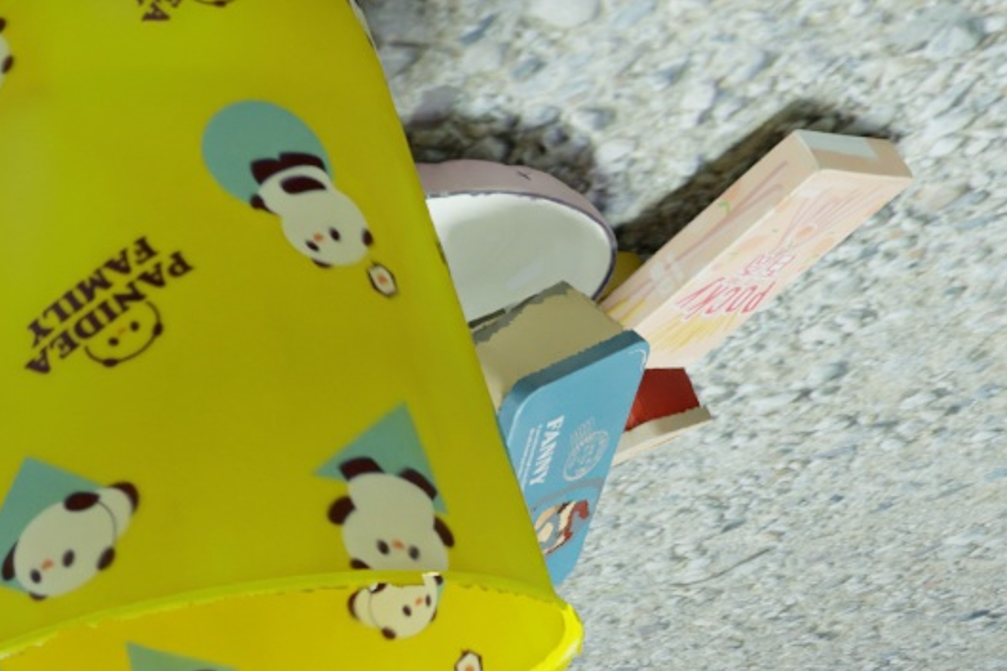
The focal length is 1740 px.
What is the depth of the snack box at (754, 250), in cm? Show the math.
Edge pixels: (647, 361), (897, 149)
True size ~ 15.7 cm
Size in the image = sqrt((897 - 647)**2 + (361 - 149)**2) = 328 px
Depth = focal length * true size / size in the image = 1740 * 15.7 / 328 = 83.3 cm
